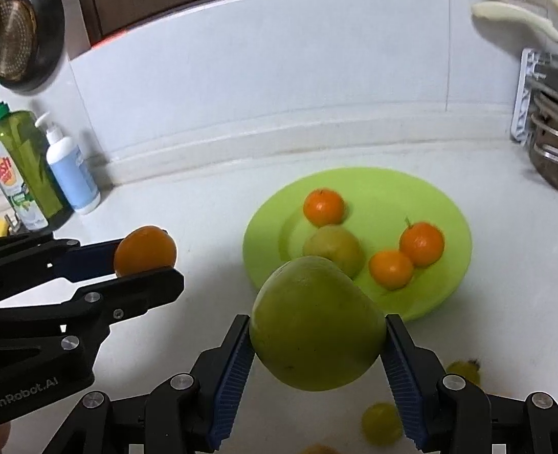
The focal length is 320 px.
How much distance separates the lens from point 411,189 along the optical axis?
33.2cm

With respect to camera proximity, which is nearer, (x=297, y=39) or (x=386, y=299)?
(x=386, y=299)

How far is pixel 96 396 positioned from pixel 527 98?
567 millimetres

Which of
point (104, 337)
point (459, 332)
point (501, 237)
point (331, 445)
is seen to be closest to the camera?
point (104, 337)

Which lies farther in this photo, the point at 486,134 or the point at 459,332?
the point at 486,134

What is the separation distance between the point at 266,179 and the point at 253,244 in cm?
15.0

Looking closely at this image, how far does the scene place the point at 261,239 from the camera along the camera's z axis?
315 millimetres

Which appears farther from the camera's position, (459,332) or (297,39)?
(297,39)

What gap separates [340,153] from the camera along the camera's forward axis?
454mm

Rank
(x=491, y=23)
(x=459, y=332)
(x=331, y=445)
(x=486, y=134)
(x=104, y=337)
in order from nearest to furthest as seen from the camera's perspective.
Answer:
(x=104, y=337)
(x=331, y=445)
(x=459, y=332)
(x=491, y=23)
(x=486, y=134)

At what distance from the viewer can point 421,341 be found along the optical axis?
0.214m

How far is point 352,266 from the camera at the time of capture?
0.248 metres

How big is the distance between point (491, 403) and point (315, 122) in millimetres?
439

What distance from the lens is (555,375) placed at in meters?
0.152

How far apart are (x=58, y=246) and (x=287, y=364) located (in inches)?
5.29

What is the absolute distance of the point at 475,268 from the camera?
9.94 inches

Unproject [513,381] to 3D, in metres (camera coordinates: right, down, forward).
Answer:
(0.171, 0.116, 0.164)

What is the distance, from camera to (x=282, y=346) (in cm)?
9.6

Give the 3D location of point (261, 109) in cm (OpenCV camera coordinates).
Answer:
(-3.0, -17.6, 45.1)

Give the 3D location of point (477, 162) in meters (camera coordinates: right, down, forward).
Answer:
(0.284, -0.096, 0.382)

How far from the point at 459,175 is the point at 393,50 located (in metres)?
0.200

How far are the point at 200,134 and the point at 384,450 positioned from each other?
1.553 ft

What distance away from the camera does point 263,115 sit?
0.457m
